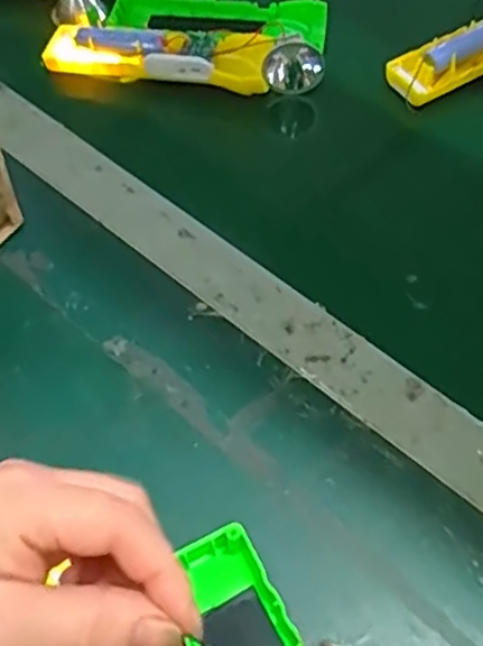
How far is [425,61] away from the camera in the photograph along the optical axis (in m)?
0.51

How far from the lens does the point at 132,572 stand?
0.807ft

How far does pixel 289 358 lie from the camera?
404mm

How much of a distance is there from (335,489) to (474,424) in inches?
3.19

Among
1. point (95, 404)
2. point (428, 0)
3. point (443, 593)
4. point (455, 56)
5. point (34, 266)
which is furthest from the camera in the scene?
point (428, 0)

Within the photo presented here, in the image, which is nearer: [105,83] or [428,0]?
[105,83]

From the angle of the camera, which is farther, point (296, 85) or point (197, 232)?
point (296, 85)

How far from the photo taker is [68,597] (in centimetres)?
24.4

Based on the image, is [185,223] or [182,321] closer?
[182,321]

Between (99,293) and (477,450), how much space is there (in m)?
0.22

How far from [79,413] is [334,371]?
0.14 meters

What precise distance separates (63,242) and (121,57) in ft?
0.53

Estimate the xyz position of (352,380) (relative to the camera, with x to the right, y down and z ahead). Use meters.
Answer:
(0.059, 0.031, 0.395)

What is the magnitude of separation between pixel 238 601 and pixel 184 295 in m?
0.17

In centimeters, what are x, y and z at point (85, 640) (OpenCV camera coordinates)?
(-4.9, 10.0, 24.3)

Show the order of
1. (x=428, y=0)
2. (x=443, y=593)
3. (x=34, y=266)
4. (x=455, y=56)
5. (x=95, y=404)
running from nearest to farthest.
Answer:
(x=443, y=593) < (x=95, y=404) < (x=34, y=266) < (x=455, y=56) < (x=428, y=0)

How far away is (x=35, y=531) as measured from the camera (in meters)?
0.24

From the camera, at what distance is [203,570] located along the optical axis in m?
0.34

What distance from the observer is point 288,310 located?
0.42m

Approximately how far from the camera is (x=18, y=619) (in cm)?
23.8

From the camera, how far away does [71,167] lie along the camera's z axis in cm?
47.5

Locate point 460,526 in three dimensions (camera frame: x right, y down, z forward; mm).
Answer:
(104, 96, 354)
